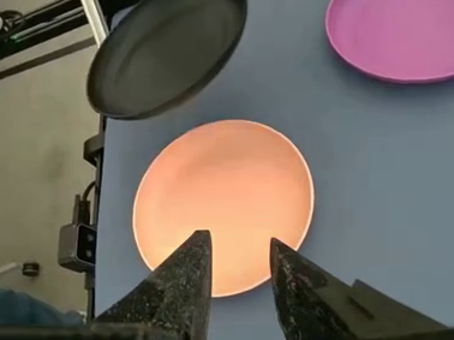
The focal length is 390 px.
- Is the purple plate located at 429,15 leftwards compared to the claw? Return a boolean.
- false
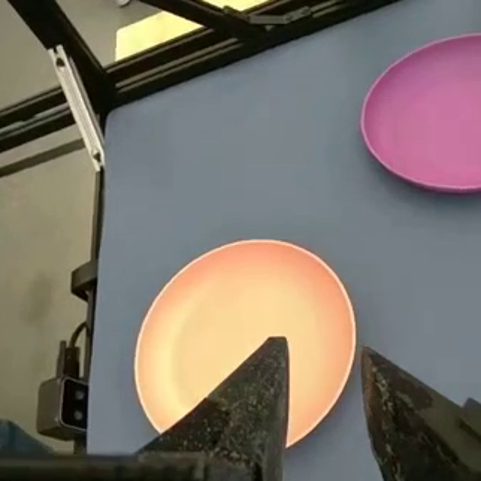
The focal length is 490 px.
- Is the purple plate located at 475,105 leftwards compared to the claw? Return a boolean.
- false
